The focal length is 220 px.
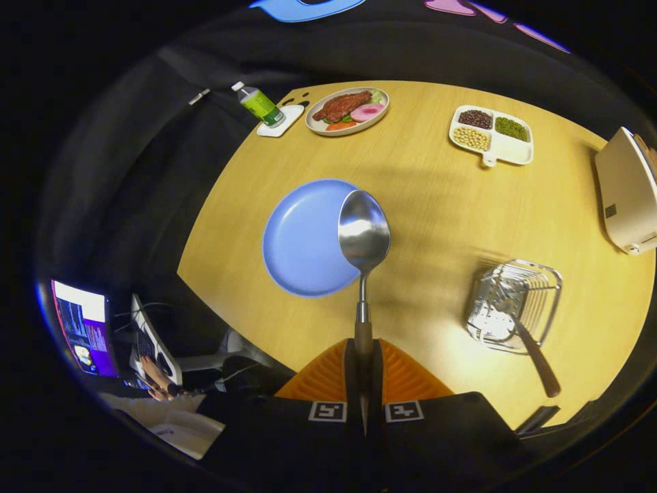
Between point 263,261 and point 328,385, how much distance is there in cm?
30.4

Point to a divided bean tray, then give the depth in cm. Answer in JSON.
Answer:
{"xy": [492, 135], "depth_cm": 26.7}

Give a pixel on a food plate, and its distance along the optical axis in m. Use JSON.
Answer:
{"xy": [347, 111], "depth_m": 0.414}

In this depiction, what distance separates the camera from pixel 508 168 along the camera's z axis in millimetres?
261

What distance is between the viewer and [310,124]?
45.3 cm

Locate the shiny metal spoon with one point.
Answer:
(364, 236)

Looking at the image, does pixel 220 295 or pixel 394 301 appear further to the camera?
pixel 220 295

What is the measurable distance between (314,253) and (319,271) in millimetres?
35

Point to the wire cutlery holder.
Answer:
(514,305)

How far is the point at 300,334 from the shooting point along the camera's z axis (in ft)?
1.069

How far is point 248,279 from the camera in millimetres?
404

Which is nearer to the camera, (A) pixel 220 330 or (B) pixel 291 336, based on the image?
(B) pixel 291 336

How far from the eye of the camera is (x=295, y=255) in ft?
1.198

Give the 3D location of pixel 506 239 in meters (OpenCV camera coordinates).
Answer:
(0.245, -0.015, 0.240)

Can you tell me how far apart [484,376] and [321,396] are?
0.275m

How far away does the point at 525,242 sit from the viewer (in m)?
0.224

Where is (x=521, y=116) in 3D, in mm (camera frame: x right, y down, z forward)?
(393, -340, 260)

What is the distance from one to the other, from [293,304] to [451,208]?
29.8 centimetres

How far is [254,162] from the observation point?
0.516 meters

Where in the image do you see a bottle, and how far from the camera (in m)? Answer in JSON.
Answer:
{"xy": [259, 104], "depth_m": 0.443}

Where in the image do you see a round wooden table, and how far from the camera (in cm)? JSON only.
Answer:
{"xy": [415, 205], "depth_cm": 31.4}

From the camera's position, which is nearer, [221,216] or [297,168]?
[297,168]

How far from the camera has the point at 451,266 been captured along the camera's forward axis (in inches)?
10.51
